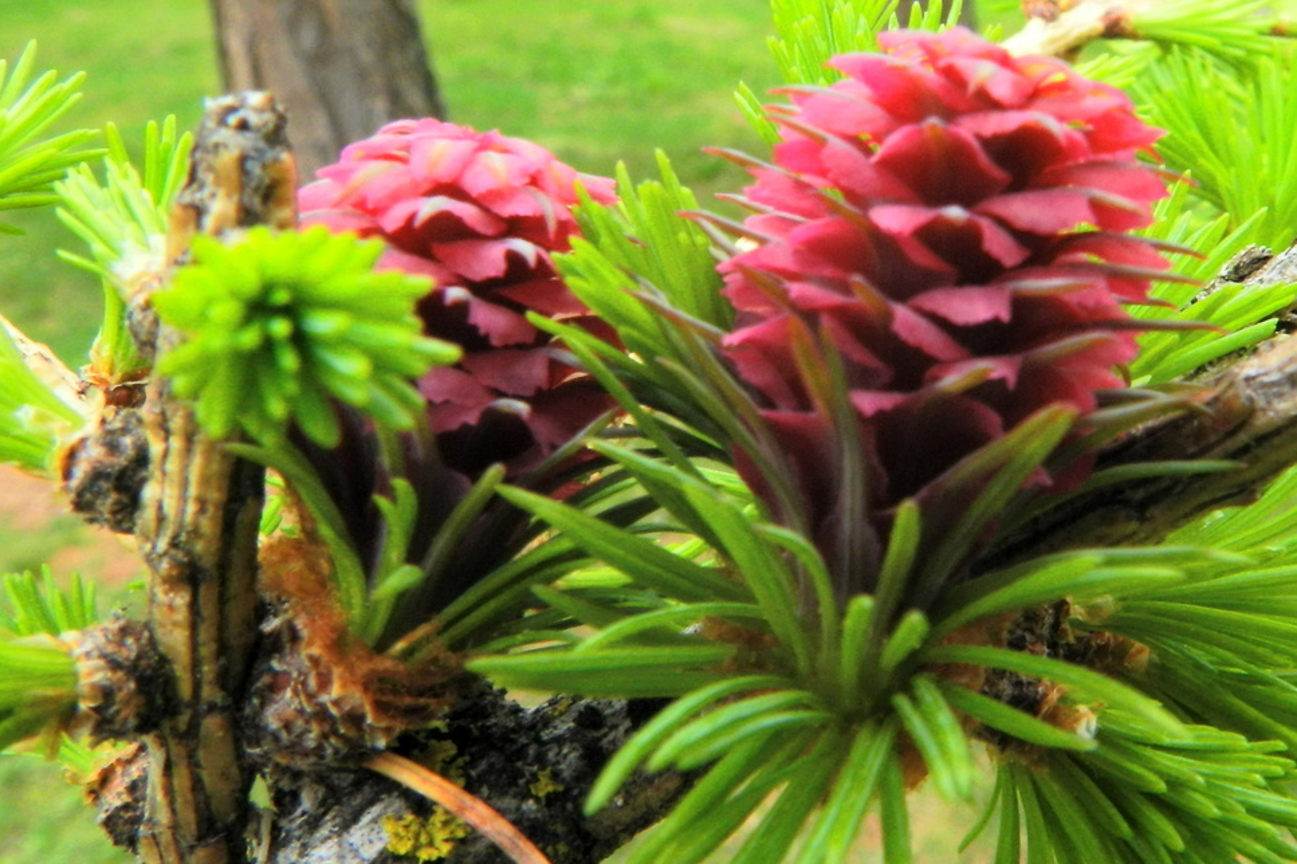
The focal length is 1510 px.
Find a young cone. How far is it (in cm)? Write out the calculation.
Pixel: (944, 250)
Opposite edges: (787, 451), (1083, 77)
Span in the image = √((1083 − 787)² + (451 − 77)²) = 477 px
True span ≈ 1.9 cm
Distance from the camera = focal length × true span / span in the image = 1510 × 1.9 / 477 = 6.0 cm
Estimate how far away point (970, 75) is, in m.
0.06
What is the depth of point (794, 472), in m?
0.07
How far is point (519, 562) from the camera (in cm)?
6.8
